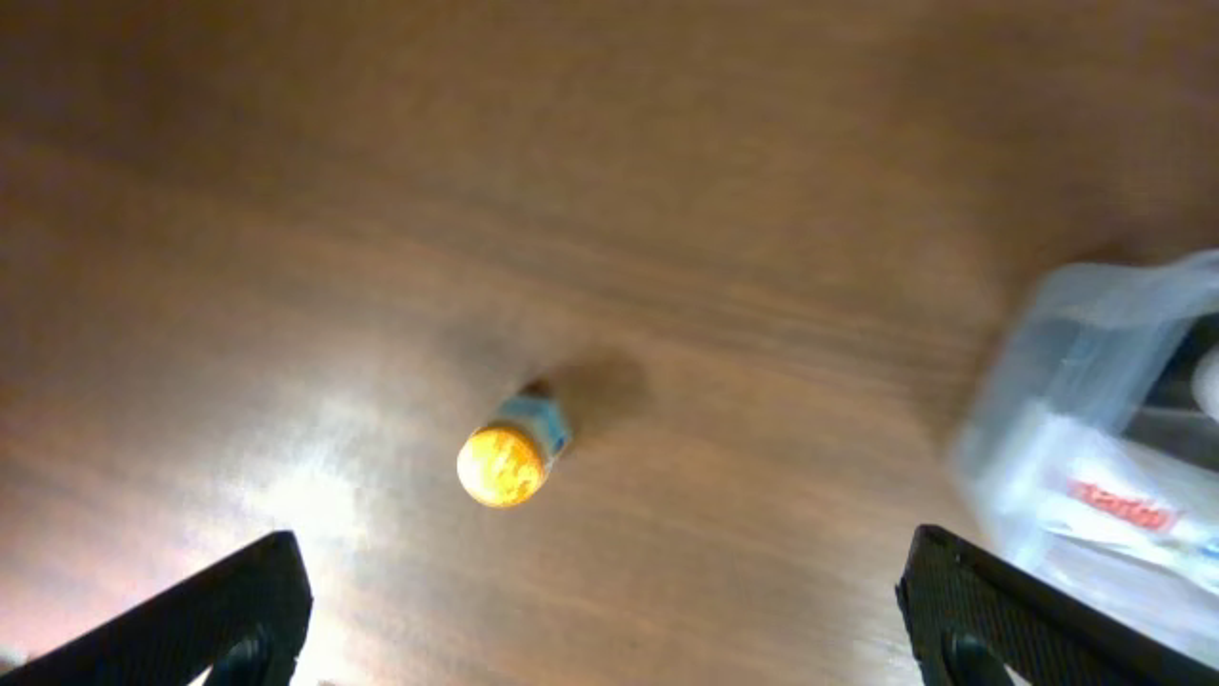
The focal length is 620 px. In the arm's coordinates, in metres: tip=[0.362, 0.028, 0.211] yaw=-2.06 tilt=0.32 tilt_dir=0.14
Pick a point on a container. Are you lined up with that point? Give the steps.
Container: at (1086, 458)
Where the gripper would land: (696, 328)
Offset right in the image ≈ 0.171 m
Offset up in the image ≈ -0.047 m
Image right, in the arm's axes = (cos(yaw), sin(yaw)) = (cos(-2.06), sin(-2.06)) = (-0.470, -0.883)
Image up, in the arm's axes = (-sin(yaw), cos(yaw)) = (0.883, -0.470)
Move = offset right · image right + offset up · image up = 0.171 · (-0.470, -0.883) + (-0.047) · (0.883, -0.470) = (-0.122, -0.129) m
New position = tip + move = (0.362, 0.028) + (-0.122, -0.129) = (0.240, -0.101) m
Length of the move = √((-0.122)² + (-0.129)²) = 0.178 m
Lined up (within 0.02 m)? 0.178 ≥ 0.02, so no
